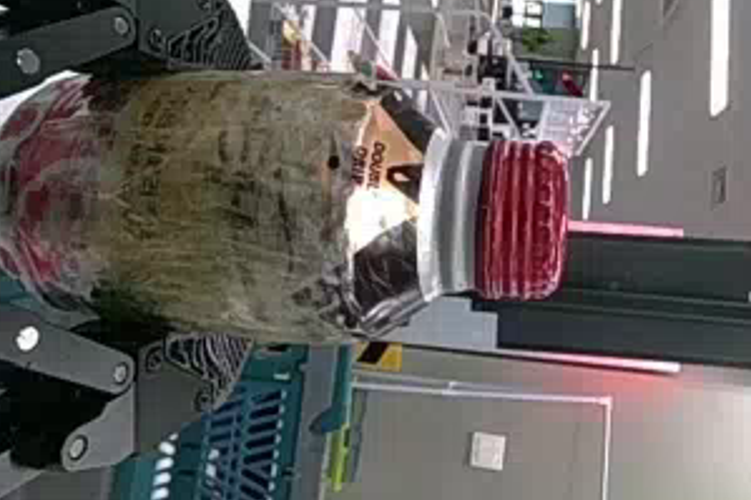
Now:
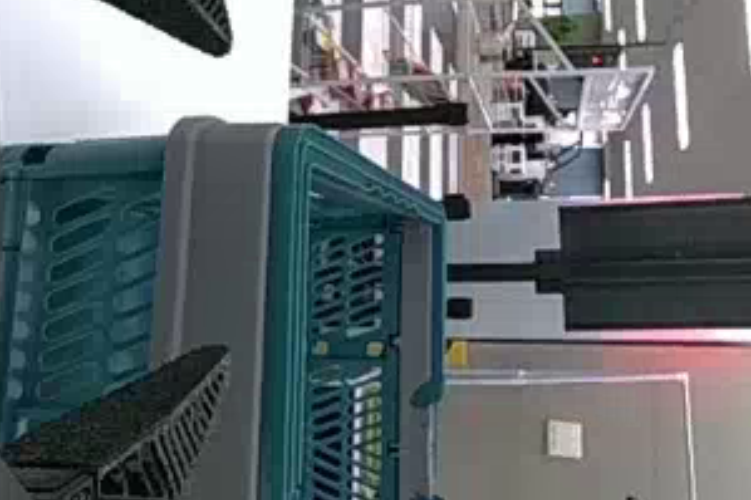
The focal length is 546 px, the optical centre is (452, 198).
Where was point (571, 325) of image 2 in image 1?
[502, 343]
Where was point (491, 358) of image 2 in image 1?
[424, 365]
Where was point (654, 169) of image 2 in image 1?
[611, 190]
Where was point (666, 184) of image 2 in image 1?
[621, 207]
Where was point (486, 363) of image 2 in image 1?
[418, 370]
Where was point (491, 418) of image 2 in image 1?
[418, 424]
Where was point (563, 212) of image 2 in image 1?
hidden
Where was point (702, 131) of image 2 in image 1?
[659, 160]
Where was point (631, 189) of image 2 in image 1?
[588, 208]
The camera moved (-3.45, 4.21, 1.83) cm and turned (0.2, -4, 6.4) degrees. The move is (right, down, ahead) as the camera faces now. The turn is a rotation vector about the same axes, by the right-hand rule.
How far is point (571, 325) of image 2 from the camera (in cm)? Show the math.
In image 1: (502, 343)
Lens distortion: small
Corrected for the turn = (502, 343) rotated by (-0.2, 4, -6.4) degrees = (557, 338)
Disparity in x = 557 − 571 = -14 px
Pixels from centre = 557 − 452 = 105 px
Depth = (focal length × move right − pixels from centre × move ahead) / disparity = (546 × (-3.45) − 105 × 1.83) / (-14) = (-1883.7 − 192.15) / (-14) = -2075.85 / (-14) = 148.3 cm
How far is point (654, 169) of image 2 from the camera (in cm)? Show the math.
In image 1: (611, 190)
Lens distortion: small
Corrected for the turn = (611, 190) rotated by (-0.2, 4, -6.4) degrees = (651, 171)
Disparity in x = 651 − 654 = -3 px, too small to triangulate
Depth ≈ 590.9 cm
